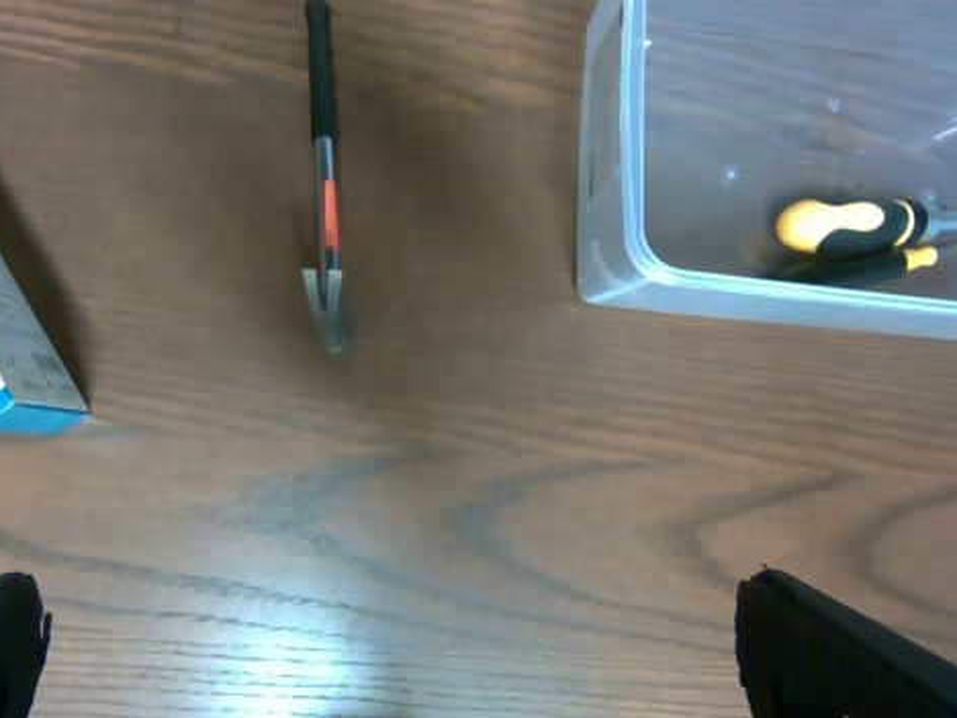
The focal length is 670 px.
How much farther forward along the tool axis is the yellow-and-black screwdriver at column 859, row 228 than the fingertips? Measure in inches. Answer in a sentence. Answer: In the pointing direction, the distance still to close between the jaws and the yellow-and-black screwdriver at column 859, row 228 is 10.7 in.
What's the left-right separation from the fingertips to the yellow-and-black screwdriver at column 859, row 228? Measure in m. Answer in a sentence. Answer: The left/right gap between the gripper fingers and the yellow-and-black screwdriver at column 859, row 228 measures 0.234 m to the right.
